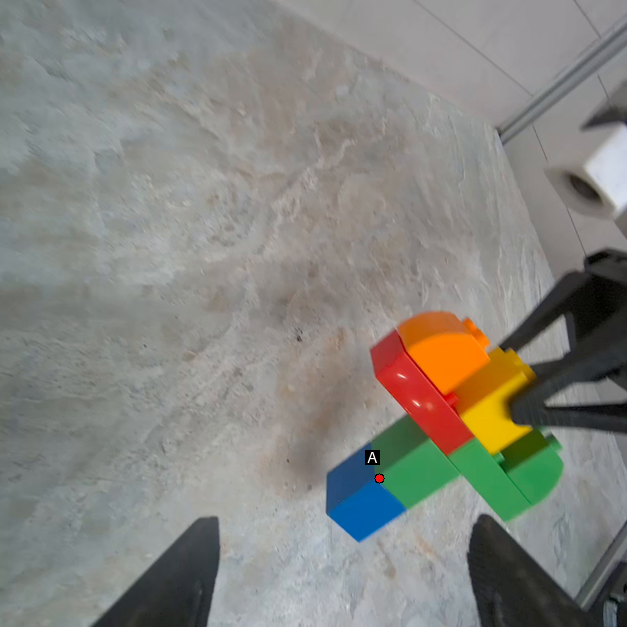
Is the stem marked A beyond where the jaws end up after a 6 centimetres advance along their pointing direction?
Yes

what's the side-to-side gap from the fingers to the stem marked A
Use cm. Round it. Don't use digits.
Right: two centimetres

